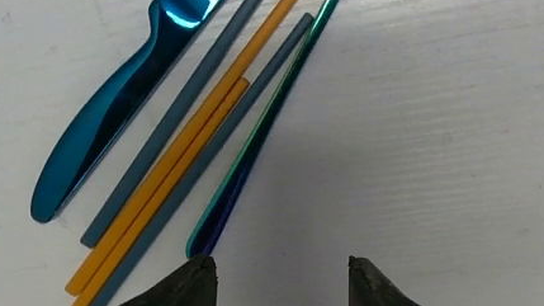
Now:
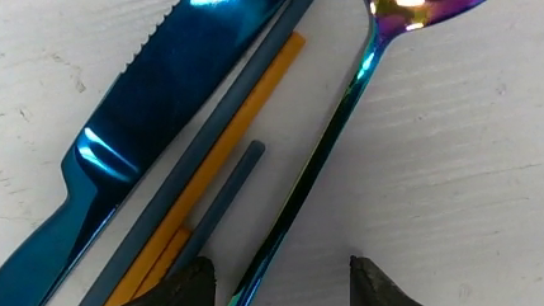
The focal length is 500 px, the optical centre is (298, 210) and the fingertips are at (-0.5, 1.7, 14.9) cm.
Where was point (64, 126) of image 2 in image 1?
out of view
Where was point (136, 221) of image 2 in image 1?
[197, 62]
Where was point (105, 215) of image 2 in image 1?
[175, 56]
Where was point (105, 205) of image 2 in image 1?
[175, 46]
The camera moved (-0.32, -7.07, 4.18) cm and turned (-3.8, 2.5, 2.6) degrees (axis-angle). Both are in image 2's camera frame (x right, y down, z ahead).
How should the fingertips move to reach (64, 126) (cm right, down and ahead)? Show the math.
In image 1: out of view, so can't triangulate
Estimated depth ≈ 13.2 cm
Right of the camera = (x − centre x) × depth ÷ focal length = (64 − 298) × 13.2 ÷ 500 = -6.2 cm
Down from the camera = (y − centre y) × depth ÷ focal length = (126 − 210) × 13.2 ÷ 500 = -2.2 cm
From the fingertips = (right, down, depth) − fingertips = (-6.2, -2.2, 13.2) − (-0.5, 1.7, 14.9) = (-5.7, -3.9, -1.7) cm
Between the fingers? no
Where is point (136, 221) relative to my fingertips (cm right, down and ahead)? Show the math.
In image 1: (197, 62)
Lens distortion: small
Without the rotation = (197, 62) rotated by (3.8, -2.5, -2.6) degrees = (164, 29)
Parallax in y = 29 − 221 = -192 px
Pixels from centre = 29 − 210 = -181 px
Depth = (focal length × move down − pixels from centre × move ahead) ÷ parallax = (500 × (-7.07) − (-181) × 4.18) ÷ (-192) = (-3535 − (-756.58)) ÷ (-192) = -2778.42 ÷ (-192) = 14.5 cm
Right of the camera = (x − centre x) × depth ÷ focal length = (136 − 298) × 14.5 ÷ 500 = -4.7 cm
Down from the camera = (y − centre y) × depth ÷ focal length = (221 − 210) × 14.5 ÷ 500 = 0.3 cm
From the fingertips = (right, down, depth) − fingertips = (-4.7, 0.3, 14.5) − (-0.5, 1.7, 14.9) = (-4.2, -1.4, -0.4) cm
Between the fingers? maybe
